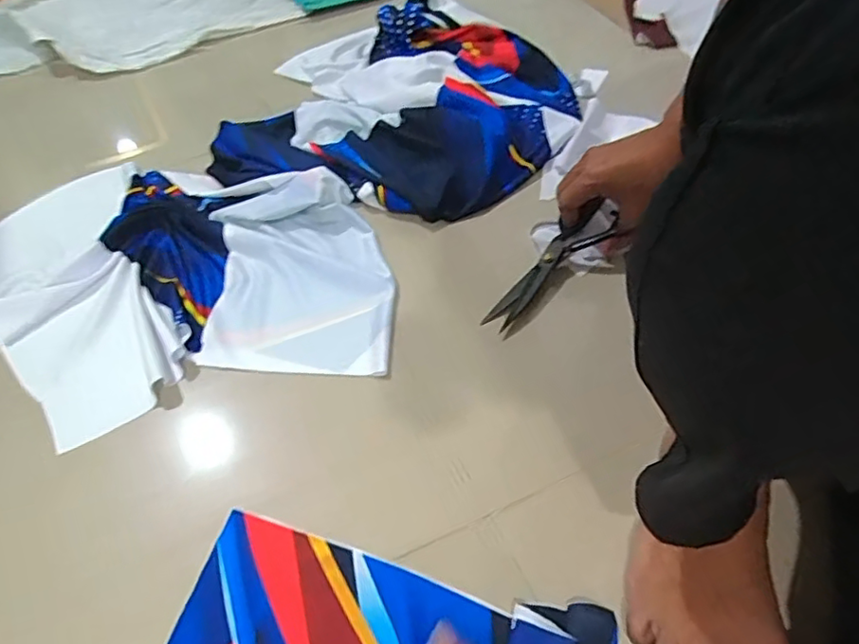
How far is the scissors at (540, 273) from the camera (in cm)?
63.1
